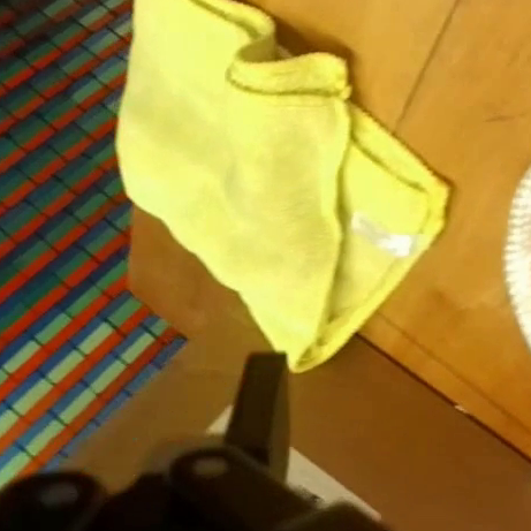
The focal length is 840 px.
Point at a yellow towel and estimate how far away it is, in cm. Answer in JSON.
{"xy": [285, 186], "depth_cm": 39.4}
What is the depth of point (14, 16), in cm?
105.6
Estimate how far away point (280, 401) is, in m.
0.140
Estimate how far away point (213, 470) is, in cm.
11.4
